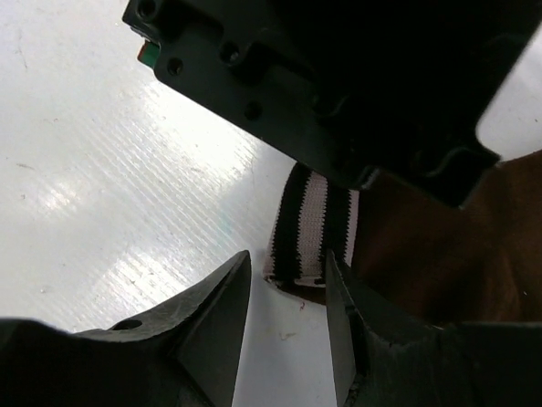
> The dark brown fabric sock, left or right of the fingertips, and how much?
right 10.1 centimetres
> Approach-axis distance from fingertips to the dark brown fabric sock, please.
approx. 1.2 centimetres
